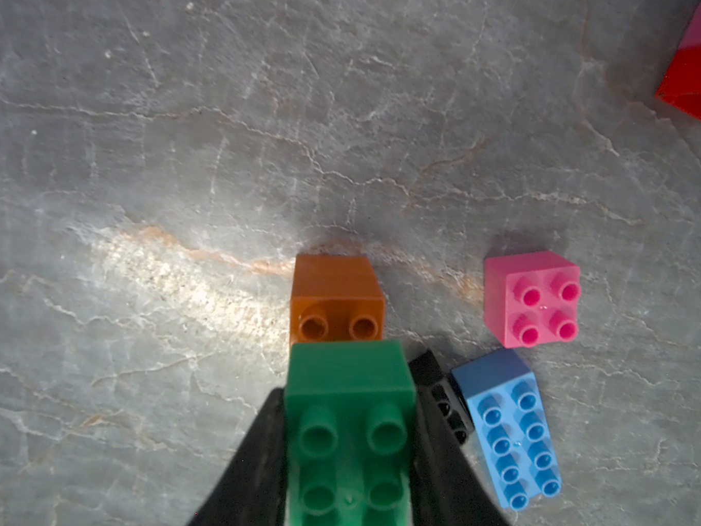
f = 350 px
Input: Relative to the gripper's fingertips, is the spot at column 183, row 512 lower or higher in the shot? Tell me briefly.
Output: The spot at column 183, row 512 is lower in the shot.
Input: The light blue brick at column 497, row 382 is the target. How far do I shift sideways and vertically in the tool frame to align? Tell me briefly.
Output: You'd move 2.6 in to the right and 1.7 in down.
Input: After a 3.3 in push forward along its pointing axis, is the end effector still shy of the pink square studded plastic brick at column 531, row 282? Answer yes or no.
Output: No
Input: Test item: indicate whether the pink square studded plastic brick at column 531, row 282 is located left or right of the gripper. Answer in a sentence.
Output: For the pink square studded plastic brick at column 531, row 282, it's right.
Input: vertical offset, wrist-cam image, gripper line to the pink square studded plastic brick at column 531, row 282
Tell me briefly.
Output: 0.1 in up relative to the gripper axis.
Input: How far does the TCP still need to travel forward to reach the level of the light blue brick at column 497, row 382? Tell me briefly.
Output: Approximately 1.7 in.
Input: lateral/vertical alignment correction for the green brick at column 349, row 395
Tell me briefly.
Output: Translate 0.0 in to the right and 0.7 in up.
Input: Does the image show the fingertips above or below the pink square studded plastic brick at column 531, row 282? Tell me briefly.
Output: In the image, the fingertips are below the pink square studded plastic brick at column 531, row 282.
